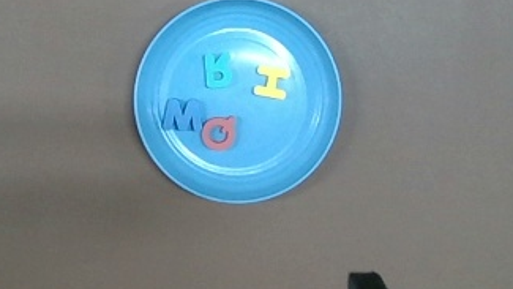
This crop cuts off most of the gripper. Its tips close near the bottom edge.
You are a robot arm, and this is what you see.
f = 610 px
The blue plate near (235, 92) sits 440mm from the gripper's fingertips.
